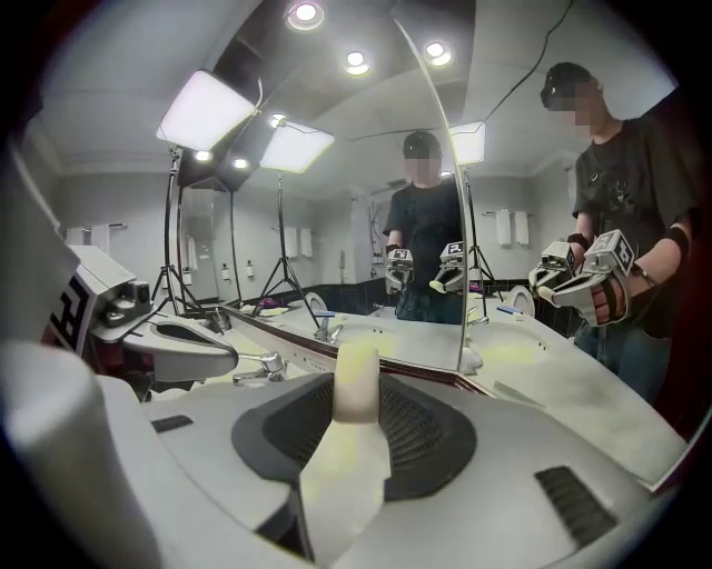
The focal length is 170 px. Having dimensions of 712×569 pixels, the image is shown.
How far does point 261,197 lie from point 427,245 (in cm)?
175.5

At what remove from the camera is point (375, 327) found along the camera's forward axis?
0.907 meters

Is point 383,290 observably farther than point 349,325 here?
Yes

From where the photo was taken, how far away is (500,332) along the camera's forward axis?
60.8 centimetres

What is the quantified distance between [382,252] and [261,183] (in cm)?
184.2

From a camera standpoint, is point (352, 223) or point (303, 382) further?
point (352, 223)

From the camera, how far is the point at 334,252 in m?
2.167

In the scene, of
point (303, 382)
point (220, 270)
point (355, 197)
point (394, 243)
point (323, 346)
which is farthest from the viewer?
point (355, 197)

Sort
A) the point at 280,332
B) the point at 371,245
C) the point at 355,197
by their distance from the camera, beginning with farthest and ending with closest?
the point at 371,245 → the point at 355,197 → the point at 280,332

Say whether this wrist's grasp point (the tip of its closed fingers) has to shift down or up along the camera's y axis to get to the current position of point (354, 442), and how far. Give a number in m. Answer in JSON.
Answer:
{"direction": "down", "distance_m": 0.253}

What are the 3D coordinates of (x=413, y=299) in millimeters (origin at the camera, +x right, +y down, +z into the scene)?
(309, 69, 918)

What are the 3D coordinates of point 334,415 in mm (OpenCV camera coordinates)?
(-16, 86, 96)

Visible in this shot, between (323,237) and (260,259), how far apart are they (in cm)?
90.5

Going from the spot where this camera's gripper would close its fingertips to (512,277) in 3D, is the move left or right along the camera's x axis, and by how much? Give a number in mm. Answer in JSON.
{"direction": "right", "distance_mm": 1782}

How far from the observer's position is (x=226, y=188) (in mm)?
1152

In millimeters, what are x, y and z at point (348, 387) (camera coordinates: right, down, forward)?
(-7, 67, 103)

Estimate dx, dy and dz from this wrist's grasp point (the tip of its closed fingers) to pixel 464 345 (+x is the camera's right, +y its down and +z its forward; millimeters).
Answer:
(186, 45, 142)

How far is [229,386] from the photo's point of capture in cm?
41.6

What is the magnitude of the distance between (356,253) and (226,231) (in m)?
1.478

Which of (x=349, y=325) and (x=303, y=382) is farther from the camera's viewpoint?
(x=349, y=325)

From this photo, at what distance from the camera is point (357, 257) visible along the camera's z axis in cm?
214.3

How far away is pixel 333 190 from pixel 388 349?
2.145 meters

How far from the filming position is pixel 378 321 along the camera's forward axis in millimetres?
987

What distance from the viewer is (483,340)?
0.580 m

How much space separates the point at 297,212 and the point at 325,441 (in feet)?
7.266

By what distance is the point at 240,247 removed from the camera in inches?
55.72

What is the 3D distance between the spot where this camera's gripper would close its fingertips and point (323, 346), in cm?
35.7
